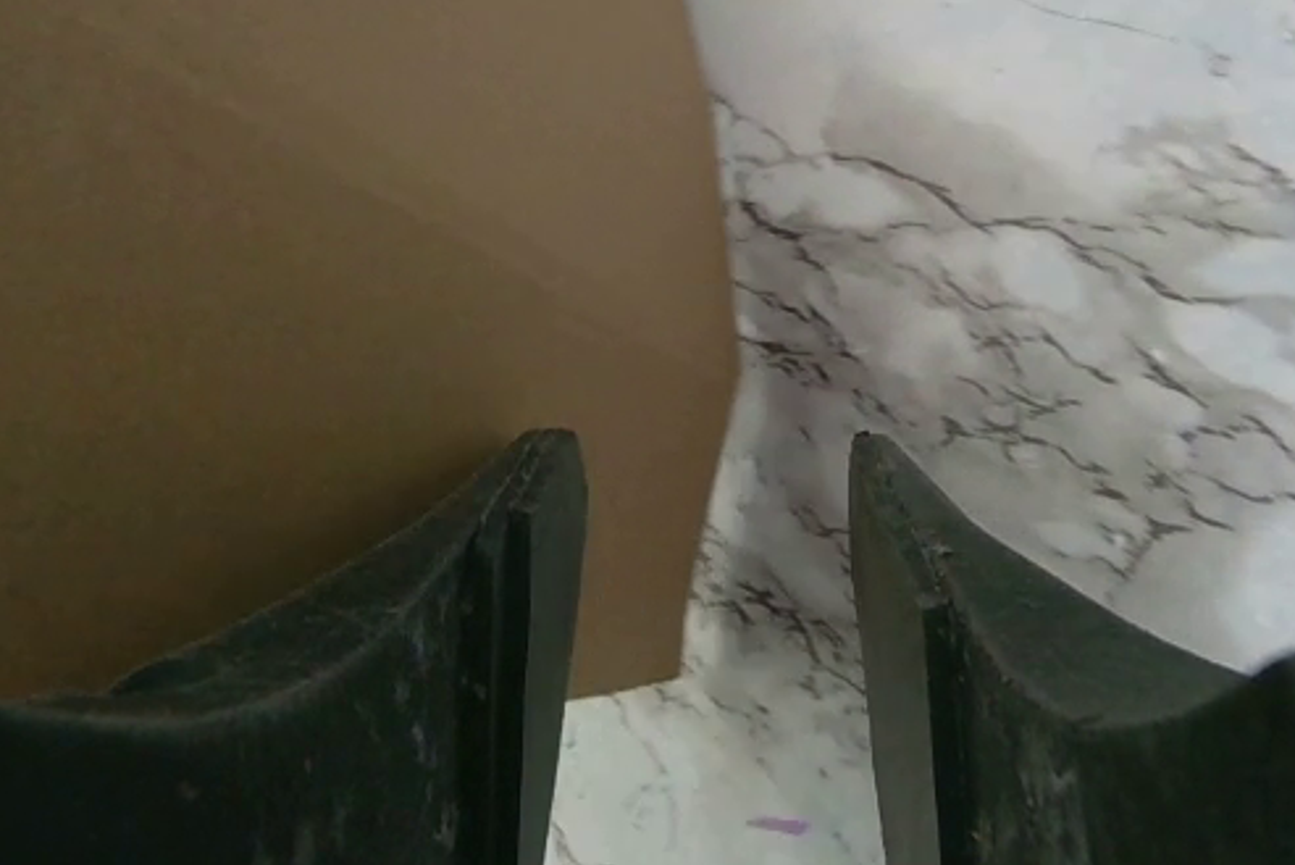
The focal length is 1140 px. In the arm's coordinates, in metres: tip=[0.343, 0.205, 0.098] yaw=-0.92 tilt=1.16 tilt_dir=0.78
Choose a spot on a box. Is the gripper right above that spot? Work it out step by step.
Box: at (208, 206)
Where the gripper would land: (853, 511)
Error right in the picture ~ -0.038 m
Error up in the picture ~ 0.021 m
Picture right, in the arm's axes = (cos(yaw), sin(yaw)) = (cos(-0.92), sin(-0.92)) = (0.606, -0.796)
Picture up, in the arm's axes = (-sin(yaw), cos(yaw)) = (0.796, 0.606)
Move = error right * picture right + error up * picture up = -0.038 * (0.606, -0.796) + 0.021 * (0.796, 0.606) = (-0.006, 0.043) m
Target = tip + move = (0.343, 0.205) + (-0.006, 0.043) = (0.337, 0.248) m
Distance to move = sqrt((-0.006)**2 + 0.043**2) = 0.043 m
Lined up (within 0.02 m)? 0.043 >= 0.02, so no
